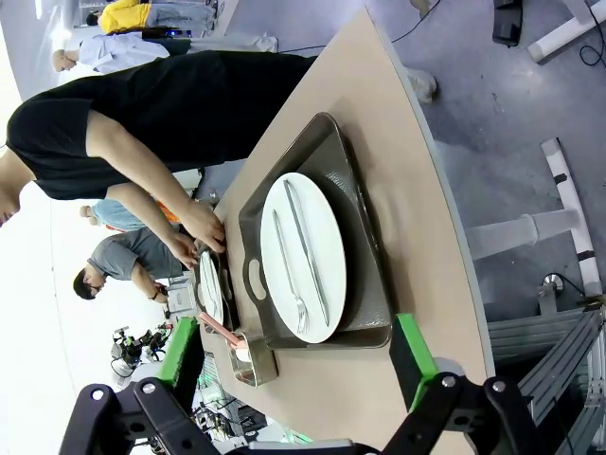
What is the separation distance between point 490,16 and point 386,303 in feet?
3.862

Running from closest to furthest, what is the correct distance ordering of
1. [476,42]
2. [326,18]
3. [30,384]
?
[476,42]
[326,18]
[30,384]

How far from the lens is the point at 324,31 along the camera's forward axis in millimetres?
1727

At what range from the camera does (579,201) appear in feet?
2.619

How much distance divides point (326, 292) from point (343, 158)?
0.598ft

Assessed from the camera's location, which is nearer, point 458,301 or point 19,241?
point 458,301

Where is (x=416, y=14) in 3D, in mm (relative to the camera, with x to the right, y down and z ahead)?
(479, -936, 1199)

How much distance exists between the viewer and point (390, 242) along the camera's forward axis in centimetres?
37.3

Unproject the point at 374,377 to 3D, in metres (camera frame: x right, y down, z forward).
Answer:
(0.092, 0.187, 0.415)

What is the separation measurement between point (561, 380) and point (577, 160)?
67.2 cm

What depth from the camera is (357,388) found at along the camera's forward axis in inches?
17.74

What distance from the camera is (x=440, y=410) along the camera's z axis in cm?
8.1

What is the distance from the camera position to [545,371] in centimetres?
50.8

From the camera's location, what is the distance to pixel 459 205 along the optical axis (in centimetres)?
119.4

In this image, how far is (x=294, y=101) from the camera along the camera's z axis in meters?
0.525

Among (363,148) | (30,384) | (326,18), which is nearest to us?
(363,148)

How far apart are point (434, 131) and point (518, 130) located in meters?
0.362

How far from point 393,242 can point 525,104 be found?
936 millimetres

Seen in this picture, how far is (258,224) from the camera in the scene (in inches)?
27.13

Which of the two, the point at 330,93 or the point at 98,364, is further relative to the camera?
the point at 98,364

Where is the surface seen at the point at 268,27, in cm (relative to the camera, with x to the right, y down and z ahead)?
(-27.4, -159.6, 230.5)

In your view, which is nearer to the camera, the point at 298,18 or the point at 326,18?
the point at 326,18

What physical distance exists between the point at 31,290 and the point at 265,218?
4115 millimetres
